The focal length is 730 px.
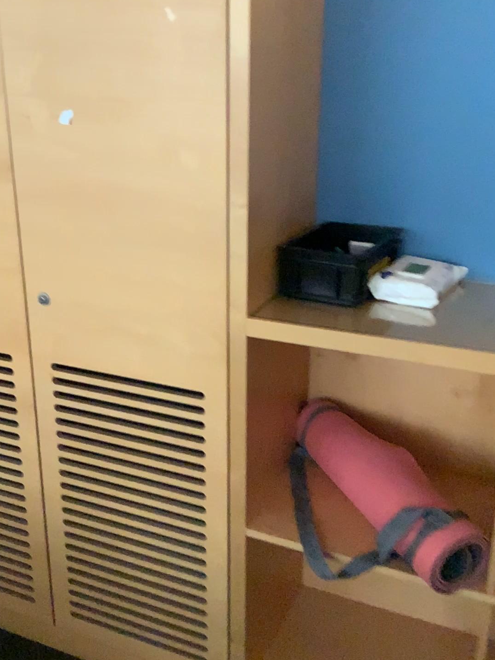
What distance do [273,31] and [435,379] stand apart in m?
0.93

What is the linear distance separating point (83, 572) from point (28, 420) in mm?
441

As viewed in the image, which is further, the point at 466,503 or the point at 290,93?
the point at 466,503

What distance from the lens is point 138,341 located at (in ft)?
5.36

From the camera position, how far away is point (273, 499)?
1761 mm

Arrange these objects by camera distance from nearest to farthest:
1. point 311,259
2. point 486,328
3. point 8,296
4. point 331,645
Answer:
point 486,328, point 311,259, point 8,296, point 331,645

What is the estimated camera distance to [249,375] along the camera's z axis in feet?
5.17

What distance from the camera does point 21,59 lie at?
1.51 metres

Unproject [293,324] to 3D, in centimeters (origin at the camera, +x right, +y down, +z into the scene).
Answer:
(10, -1, 151)

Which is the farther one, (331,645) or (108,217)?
(331,645)

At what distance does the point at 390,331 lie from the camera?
148cm

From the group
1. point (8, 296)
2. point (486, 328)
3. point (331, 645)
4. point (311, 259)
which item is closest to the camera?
point (486, 328)

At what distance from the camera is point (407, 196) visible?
5.72 feet

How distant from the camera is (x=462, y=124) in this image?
5.37ft

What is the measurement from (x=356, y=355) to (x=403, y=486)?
40 centimetres

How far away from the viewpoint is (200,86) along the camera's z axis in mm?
1374

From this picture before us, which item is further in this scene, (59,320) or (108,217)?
(59,320)

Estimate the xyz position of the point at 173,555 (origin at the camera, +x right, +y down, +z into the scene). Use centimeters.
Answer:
(-18, 55, 181)

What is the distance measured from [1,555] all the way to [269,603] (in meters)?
0.77

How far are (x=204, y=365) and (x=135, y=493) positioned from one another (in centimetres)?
42

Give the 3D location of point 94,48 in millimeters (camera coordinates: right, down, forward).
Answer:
(-306, -561, 1436)

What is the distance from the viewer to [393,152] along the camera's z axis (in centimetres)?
172

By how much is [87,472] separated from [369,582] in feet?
2.92
